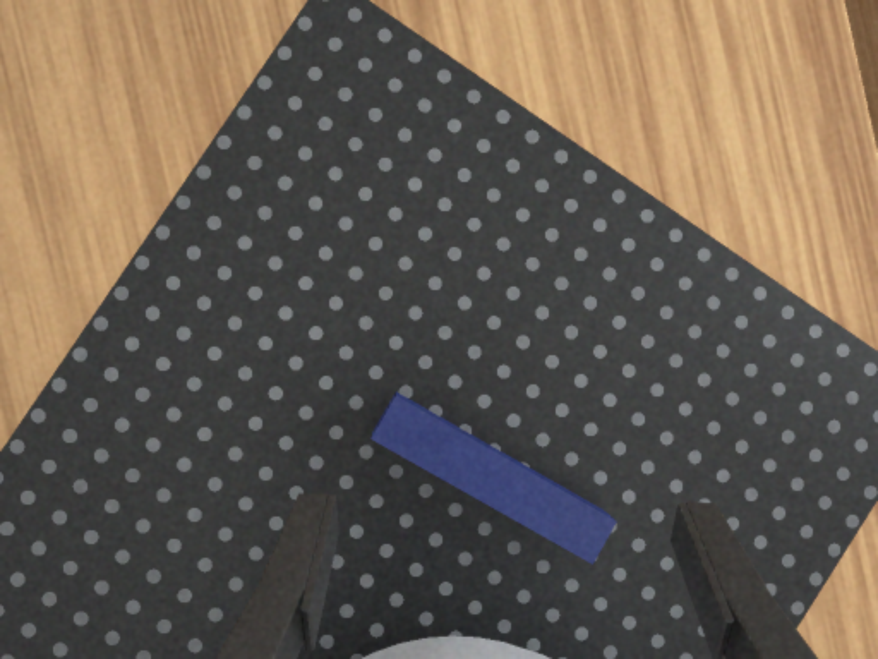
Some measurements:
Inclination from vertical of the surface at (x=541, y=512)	90°
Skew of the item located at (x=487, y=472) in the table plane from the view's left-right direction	30°
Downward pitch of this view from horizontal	86°
